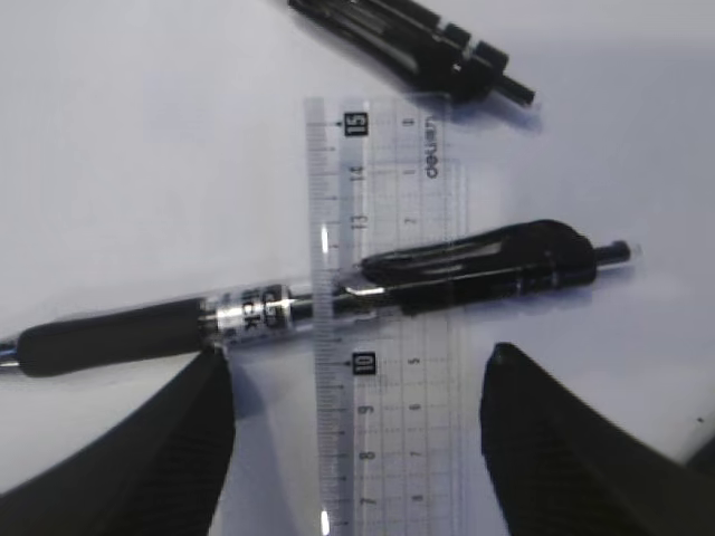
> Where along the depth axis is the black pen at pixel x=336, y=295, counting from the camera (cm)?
12.2 centimeters
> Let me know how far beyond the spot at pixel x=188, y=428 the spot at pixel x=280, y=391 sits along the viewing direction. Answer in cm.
3.5 centimeters
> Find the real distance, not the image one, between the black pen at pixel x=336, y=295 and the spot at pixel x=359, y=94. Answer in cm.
4.8 centimeters
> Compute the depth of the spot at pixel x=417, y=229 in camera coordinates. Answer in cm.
12.7 centimeters
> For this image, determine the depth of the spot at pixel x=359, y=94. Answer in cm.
12.9 centimeters
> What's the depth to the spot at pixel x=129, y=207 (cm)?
12.8 centimeters
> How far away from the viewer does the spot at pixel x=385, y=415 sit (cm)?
12.6 centimeters
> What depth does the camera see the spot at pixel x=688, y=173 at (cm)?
13.0 centimeters
